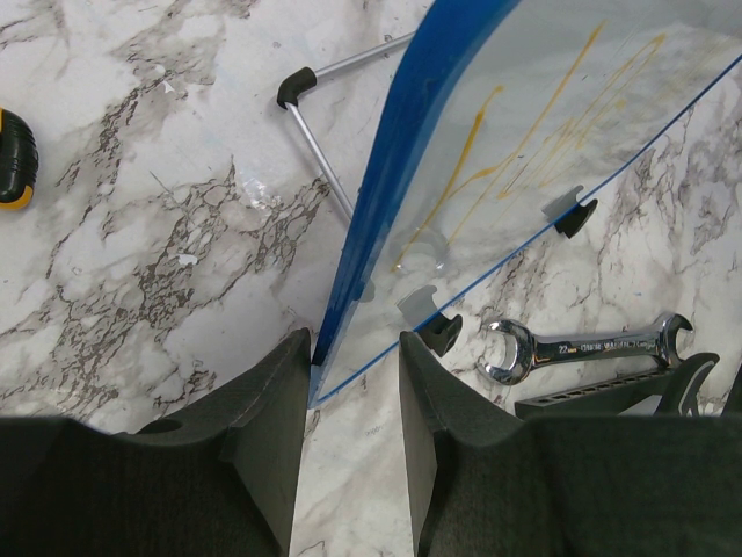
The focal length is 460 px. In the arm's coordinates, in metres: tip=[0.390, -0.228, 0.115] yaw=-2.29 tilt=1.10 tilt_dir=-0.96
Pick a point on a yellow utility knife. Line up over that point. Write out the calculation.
Yellow utility knife: at (19, 157)
Spot straight below the gripper: (283, 350)
Gap right in the picture ≈ -0.116 m
Gap up in the picture ≈ 0.074 m
Picture right, in the arm's axes = (cos(yaw), sin(yaw)) = (cos(-2.29), sin(-2.29)) = (-0.659, -0.752)
Picture up, in the arm's axes = (-sin(yaw), cos(yaw)) = (0.752, -0.659)
Move = gap right × picture right + gap up × picture up = -0.116 × (-0.659, -0.752) + 0.074 × (0.752, -0.659) = (0.132, 0.038) m
Goal = tip + move = (0.390, -0.228) + (0.132, 0.038) = (0.522, -0.190) m
Distance to move = √(0.132² + 0.038²) = 0.137 m
Already lined up (within 0.02 m)? 0.137 ≥ 0.02, so no
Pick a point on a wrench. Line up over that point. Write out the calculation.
Wrench: at (529, 351)
Spot straight below the gripper: (283, 350)
Gap right in the picture ≈ 0.159 m
Gap up in the picture ≈ 0.001 m
Picture right, in the arm's axes = (cos(yaw), sin(yaw)) = (cos(-2.29), sin(-2.29)) = (-0.659, -0.752)
Picture up, in the arm's axes = (-sin(yaw), cos(yaw)) = (0.752, -0.659)
Move = gap right × picture right + gap up × picture up = 0.159 × (-0.659, -0.752) + 0.001 × (0.752, -0.659) = (-0.104, -0.120) m
Goal = tip + move = (0.390, -0.228) + (-0.104, -0.120) = (0.286, -0.348) m
Distance to move = √((-0.104)² + (-0.120)²) = 0.159 m
Already lined up (within 0.02 m)? 0.159 ≥ 0.02, so no
